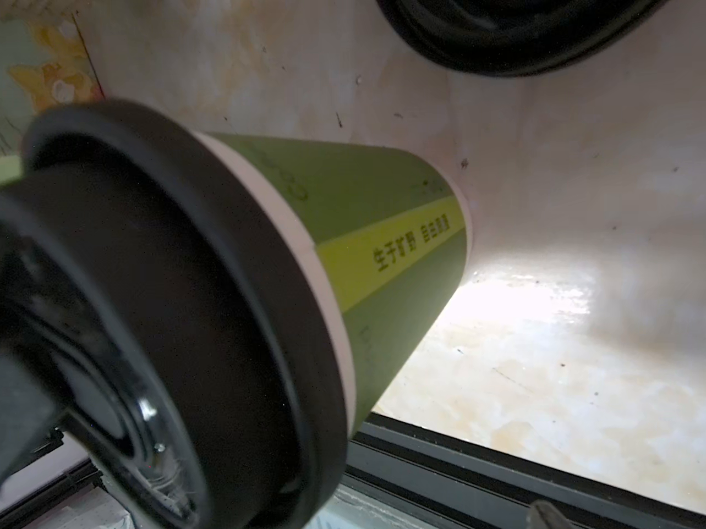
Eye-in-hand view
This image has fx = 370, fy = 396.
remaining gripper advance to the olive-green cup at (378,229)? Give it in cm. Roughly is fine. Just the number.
2

